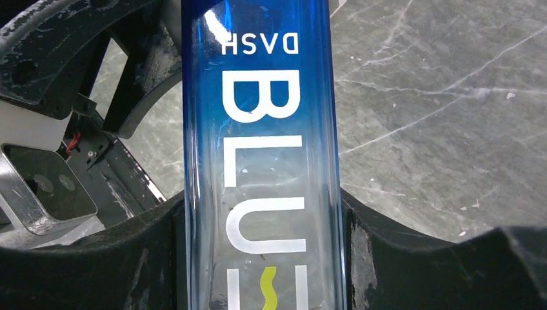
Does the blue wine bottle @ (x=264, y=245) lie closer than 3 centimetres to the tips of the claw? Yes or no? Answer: No.
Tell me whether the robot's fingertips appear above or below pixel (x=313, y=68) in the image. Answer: Below.
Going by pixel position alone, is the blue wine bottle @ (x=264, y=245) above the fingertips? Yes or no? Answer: No.
